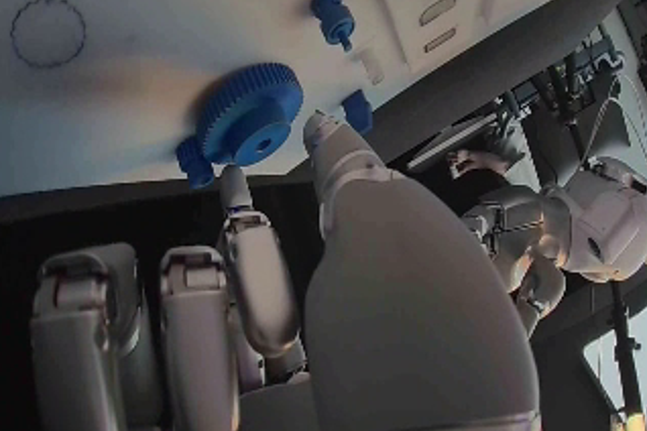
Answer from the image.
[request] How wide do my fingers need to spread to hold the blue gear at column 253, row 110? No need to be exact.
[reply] 6 centimetres
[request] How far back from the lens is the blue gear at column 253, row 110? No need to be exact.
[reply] 13 centimetres
